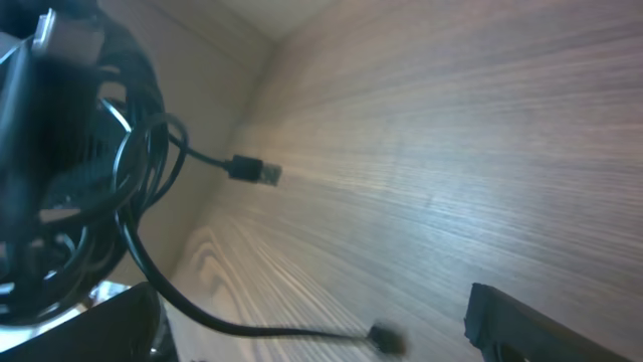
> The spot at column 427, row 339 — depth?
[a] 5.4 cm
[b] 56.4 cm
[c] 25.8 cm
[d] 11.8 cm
[c]
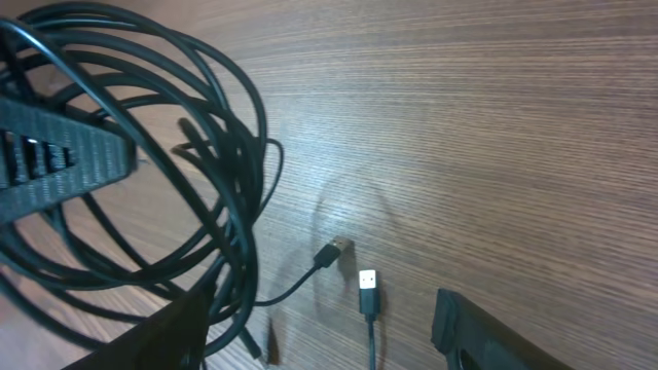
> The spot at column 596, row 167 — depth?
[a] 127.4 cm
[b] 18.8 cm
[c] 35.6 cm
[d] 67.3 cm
[b]
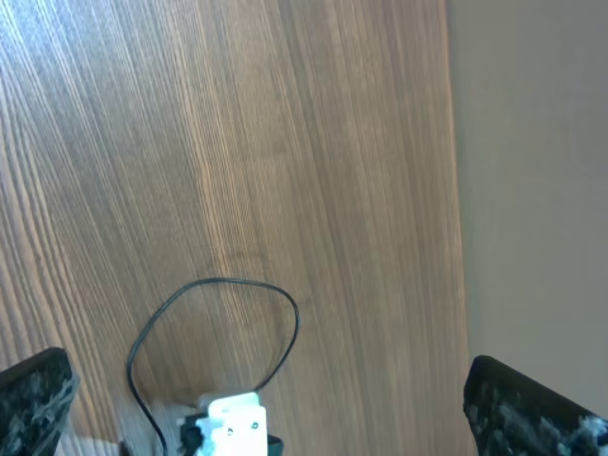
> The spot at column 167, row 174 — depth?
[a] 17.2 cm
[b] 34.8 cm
[b]
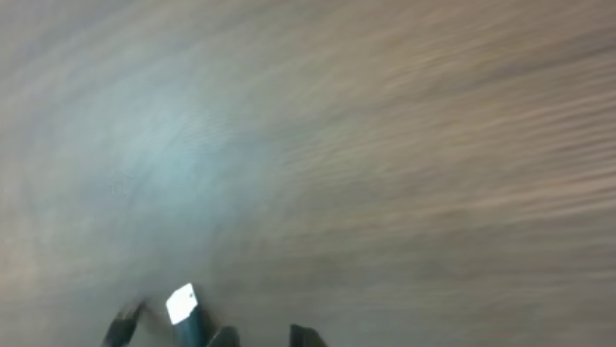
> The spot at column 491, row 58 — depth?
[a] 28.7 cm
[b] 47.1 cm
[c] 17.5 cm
[c]
